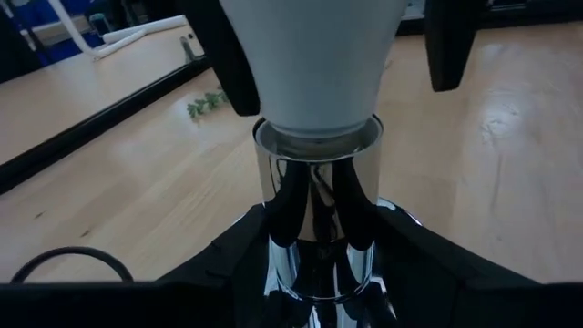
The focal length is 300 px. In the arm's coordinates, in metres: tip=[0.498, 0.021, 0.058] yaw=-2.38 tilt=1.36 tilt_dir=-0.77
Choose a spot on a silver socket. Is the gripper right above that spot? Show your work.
Silver socket: pixel (317, 210)
Going straight down, the gripper lands at: (333, 296)
Error right in the image ≈ 0.000 m
Error up in the image ≈ -0.021 m (as if seen from straight overhead; perspective puts the point's pixel above the landing spot)
Image right, in the arm's axes = (cos(yaw), sin(yaw)) = (cos(-2.38), sin(-2.38)) = (-0.724, -0.690)
Image up, in the arm's axes = (-sin(yaw), cos(yaw)) = (0.690, -0.724)
Move = error right · image right + error up · image up = 0.000 · (-0.724, -0.690) + (-0.021) · (0.690, -0.724) = (-0.014, 0.015) m
New position = tip + move = (0.498, 0.021) + (-0.014, 0.015) = (0.484, 0.036) m
Length of the move = √((-0.014)² + 0.015²) = 0.021 m
Lined up (within 0.02 m)? 0.021 ≥ 0.02, so no
